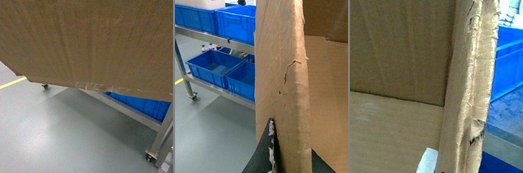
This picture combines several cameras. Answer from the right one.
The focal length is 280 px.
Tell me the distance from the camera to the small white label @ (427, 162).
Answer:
278 mm
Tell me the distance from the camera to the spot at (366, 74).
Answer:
292 mm
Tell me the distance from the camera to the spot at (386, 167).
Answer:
275 mm
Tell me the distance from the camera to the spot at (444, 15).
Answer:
208 mm
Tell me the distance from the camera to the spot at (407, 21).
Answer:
221 mm
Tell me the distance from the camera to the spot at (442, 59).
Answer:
246 mm
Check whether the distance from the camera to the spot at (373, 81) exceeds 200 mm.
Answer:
yes
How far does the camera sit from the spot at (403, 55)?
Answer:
254 mm
